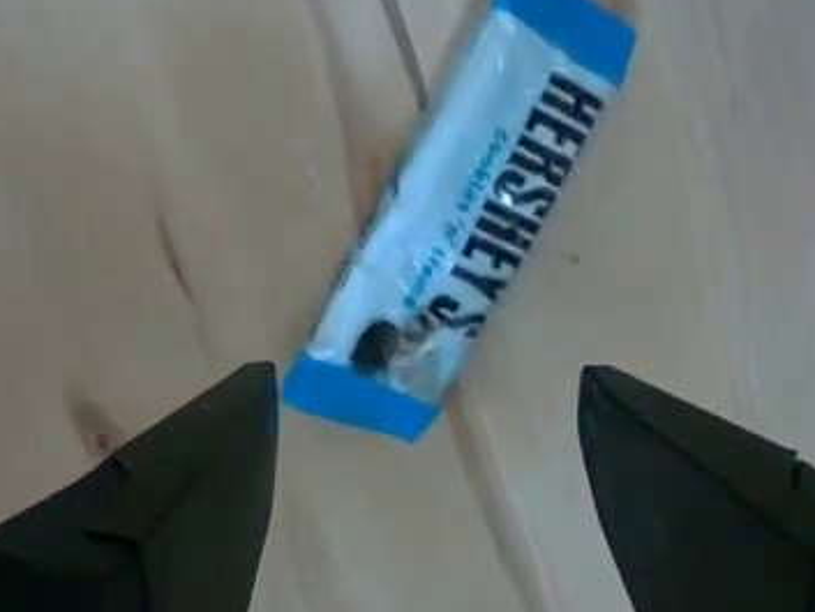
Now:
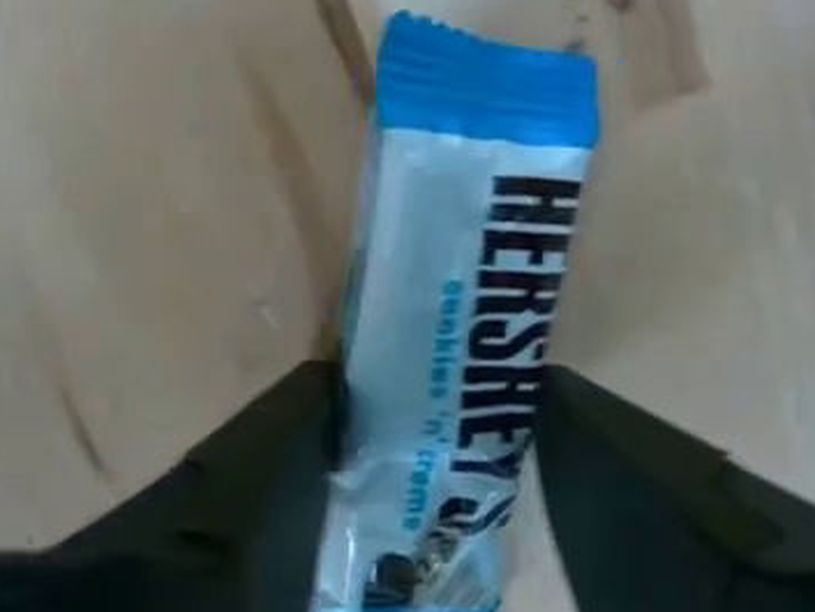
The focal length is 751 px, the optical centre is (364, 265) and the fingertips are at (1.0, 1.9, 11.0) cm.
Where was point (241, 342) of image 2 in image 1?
[297, 198]
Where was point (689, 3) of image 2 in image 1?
out of view
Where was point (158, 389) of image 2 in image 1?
[234, 230]
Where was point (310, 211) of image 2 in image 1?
[351, 127]
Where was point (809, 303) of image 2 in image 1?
[717, 188]
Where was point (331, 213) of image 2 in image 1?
[366, 131]
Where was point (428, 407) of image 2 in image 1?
[453, 214]
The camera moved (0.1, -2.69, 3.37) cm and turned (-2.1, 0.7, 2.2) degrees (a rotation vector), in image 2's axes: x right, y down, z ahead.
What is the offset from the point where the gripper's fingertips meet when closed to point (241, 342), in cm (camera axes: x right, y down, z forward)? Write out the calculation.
Same point in image 1: (297, 198)
Lens distortion: small
With the camera's turn undone = (297, 198) rotated by (2.1, -0.7, -2.2) degrees = (284, 173)
Shift in y = 173 - 342 = -169 px
Pixels from centre = 173 - 265 = -92 px
Depth = (focal length * move down - pixels from centre * move ahead) / shift = (751 * (-2.69) - (-92) * 3.37) / (-169) = (-2020.19 - (-310.04)) / (-169) = -1710.15 / (-169) = 10.1 cm
Right of the camera = (x - centre x) * depth / focal length = (241 - 364) * 10.1 / 751 = -1.7 cm
Down from the camera = (y - centre y) * depth / focal length = (342 - 265) * 10.1 / 751 = 1.0 cm
From the fingertips = (right, down, depth) - fingertips = (-1.7, 1.0, 10.1) - (1.0, 1.9, 11.0) = (-2.7, -0.9, -0.9) cm
If I closed now, would that point be between the fingertips? maybe
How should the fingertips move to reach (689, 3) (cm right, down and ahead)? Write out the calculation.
Same point in image 1: out of view, so can't triangulate
Depth by eye ≈ 9.0 cm
Right of the camera = (x - centre x) * depth / focal length = (689 - 364) * 9.0 / 751 = 3.9 cm
Down from the camera = (y - centre y) * depth / focal length = (3 - 265) * 9.0 / 751 = -3.1 cm
From the fingertips = (right, down, depth) - fingertips = (3.9, -3.1, 9.0) - (1.0, 1.9, 11.0) = (2.9, -5.0, -2.0) cm
If I closed now, would that point be between the fingertips? no
